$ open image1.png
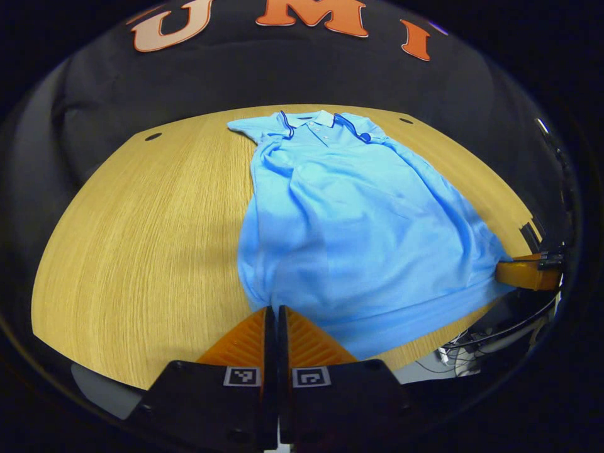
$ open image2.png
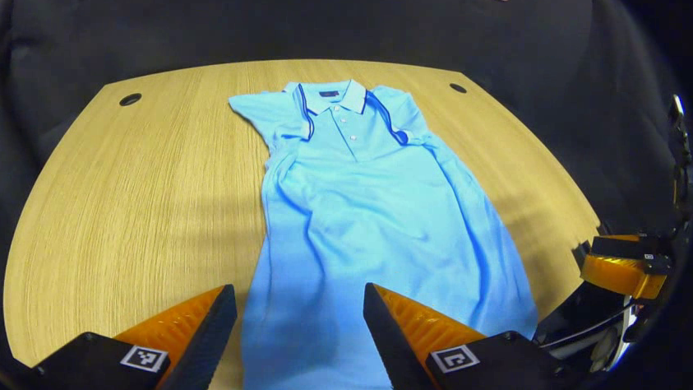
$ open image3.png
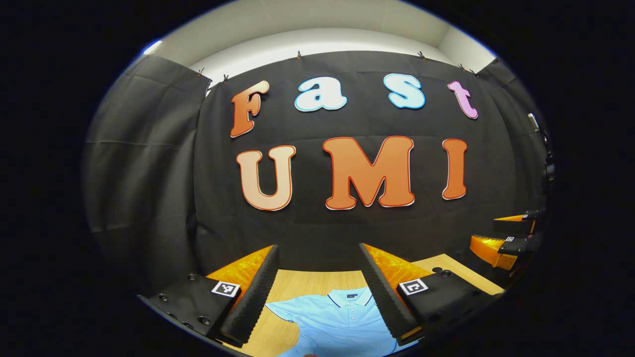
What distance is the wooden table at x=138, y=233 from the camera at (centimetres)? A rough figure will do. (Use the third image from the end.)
approximately 19 centimeters
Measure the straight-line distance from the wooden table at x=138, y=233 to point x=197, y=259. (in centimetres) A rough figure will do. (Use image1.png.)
approximately 11 centimeters
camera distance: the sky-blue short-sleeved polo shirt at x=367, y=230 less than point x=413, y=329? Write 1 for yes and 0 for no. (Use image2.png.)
0
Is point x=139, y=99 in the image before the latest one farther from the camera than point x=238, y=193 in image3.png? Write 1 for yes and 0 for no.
0
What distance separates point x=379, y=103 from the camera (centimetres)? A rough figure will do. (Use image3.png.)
approximately 59 centimeters
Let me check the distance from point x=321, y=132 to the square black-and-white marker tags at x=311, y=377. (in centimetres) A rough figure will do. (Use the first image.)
approximately 43 centimeters
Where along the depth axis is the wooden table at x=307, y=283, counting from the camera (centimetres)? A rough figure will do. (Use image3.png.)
approximately 55 centimeters
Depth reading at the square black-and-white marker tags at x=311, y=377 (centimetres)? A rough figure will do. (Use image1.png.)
approximately 6 centimeters
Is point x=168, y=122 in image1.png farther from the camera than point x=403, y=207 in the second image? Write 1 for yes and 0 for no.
1
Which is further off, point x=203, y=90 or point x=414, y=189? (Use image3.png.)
point x=203, y=90
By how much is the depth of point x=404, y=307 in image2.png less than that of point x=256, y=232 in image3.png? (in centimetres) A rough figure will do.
56 centimeters
